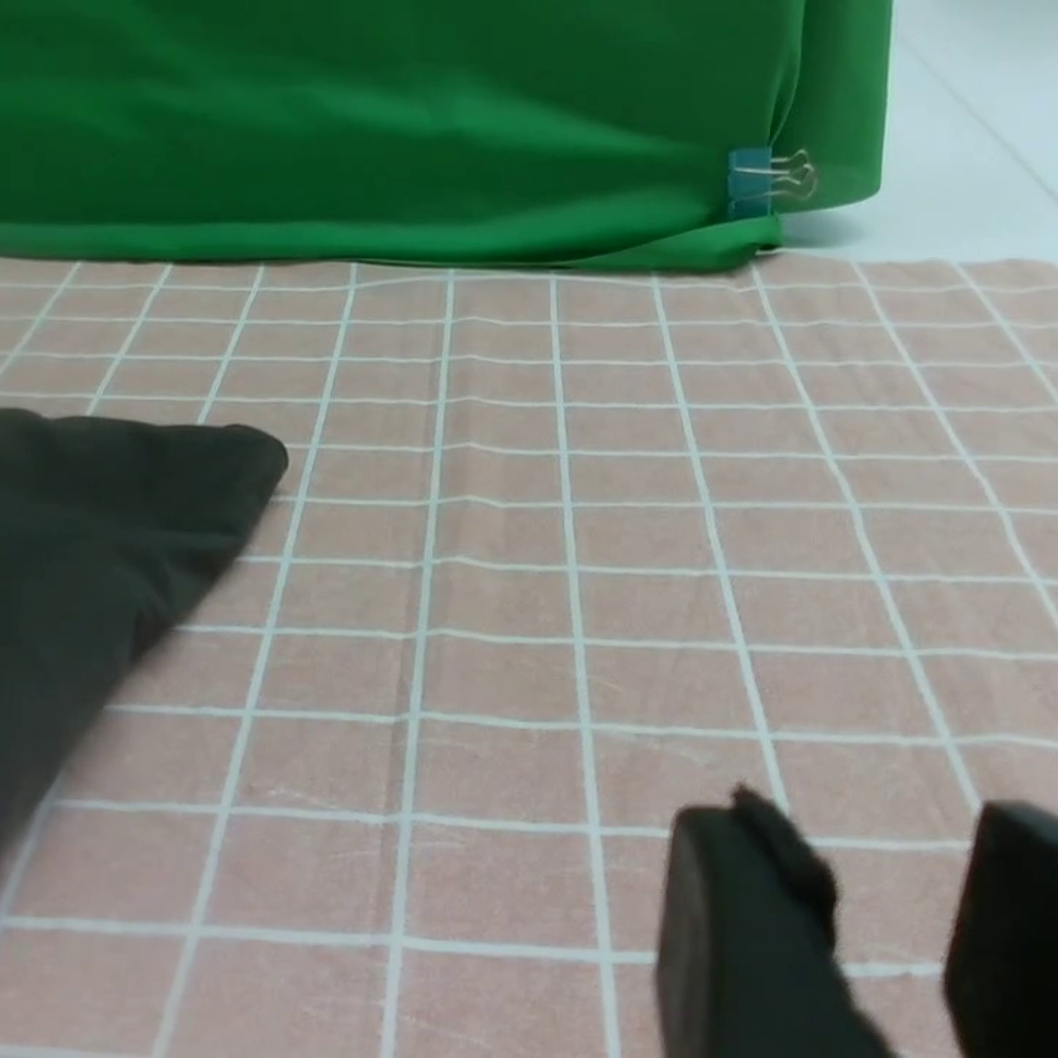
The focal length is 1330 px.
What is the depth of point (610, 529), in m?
0.46
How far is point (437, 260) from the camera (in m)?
0.68
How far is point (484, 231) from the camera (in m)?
0.67
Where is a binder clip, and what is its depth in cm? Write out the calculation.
Location: (767, 178)
Endpoints: (727, 184), (817, 179)
Size in the image = √((817 − 727)² + (184 − 179)²) = 90 px
Physical size ≈ 4.6 cm
Distance = focal length × physical size ÷ size in the image = 1330 × 4.6 ÷ 90 = 68.0 cm
